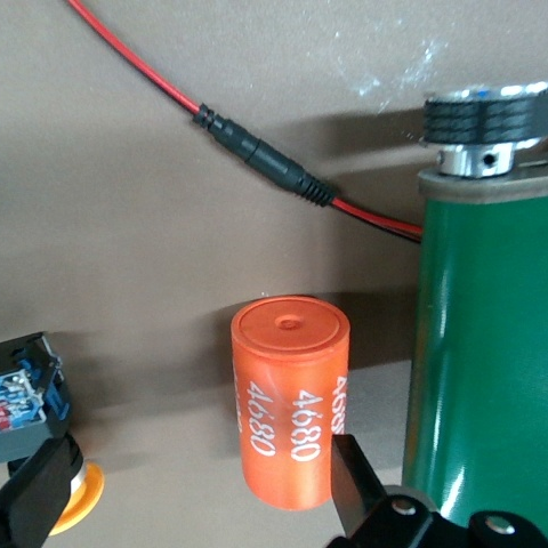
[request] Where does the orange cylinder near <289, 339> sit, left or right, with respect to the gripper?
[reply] For the orange cylinder near <289, 339>, it's right.
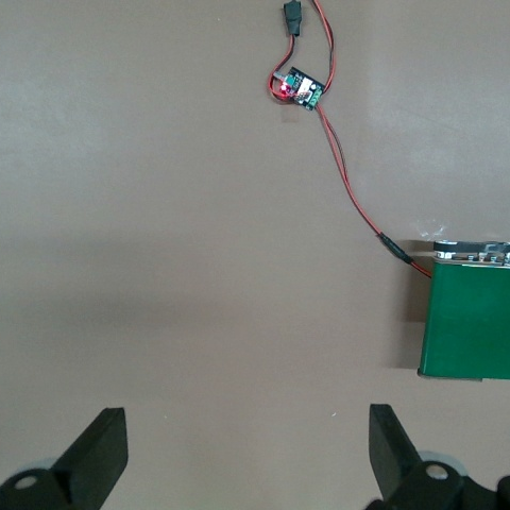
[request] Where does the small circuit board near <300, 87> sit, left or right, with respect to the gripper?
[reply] For the small circuit board near <300, 87>, it's right.
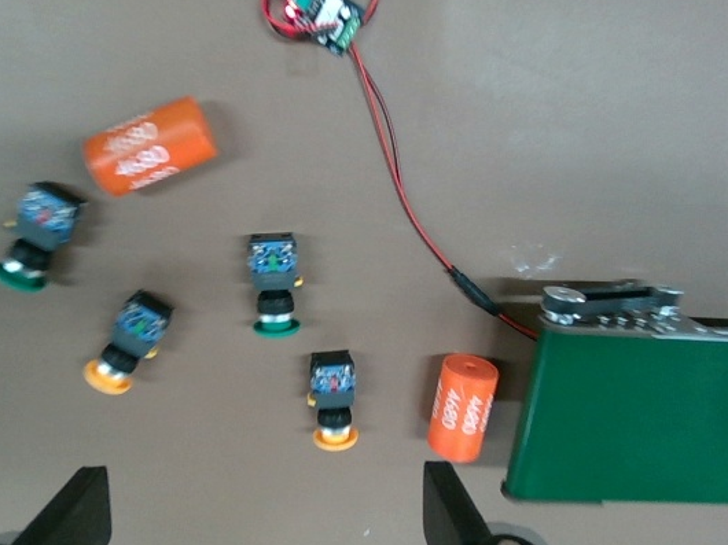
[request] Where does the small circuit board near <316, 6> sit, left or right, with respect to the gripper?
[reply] For the small circuit board near <316, 6>, it's right.
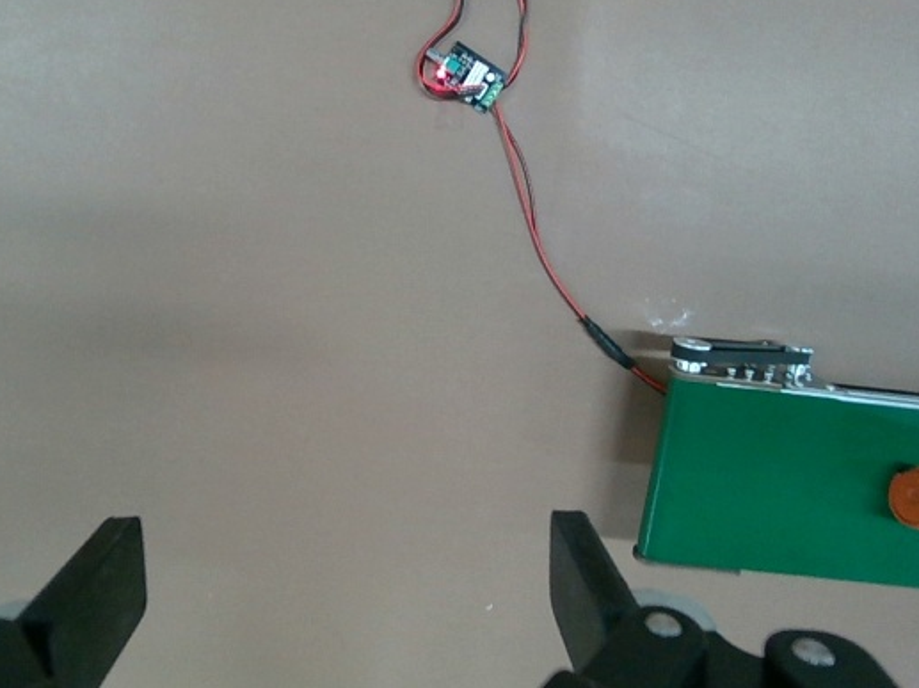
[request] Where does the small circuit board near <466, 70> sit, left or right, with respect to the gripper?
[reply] For the small circuit board near <466, 70>, it's right.
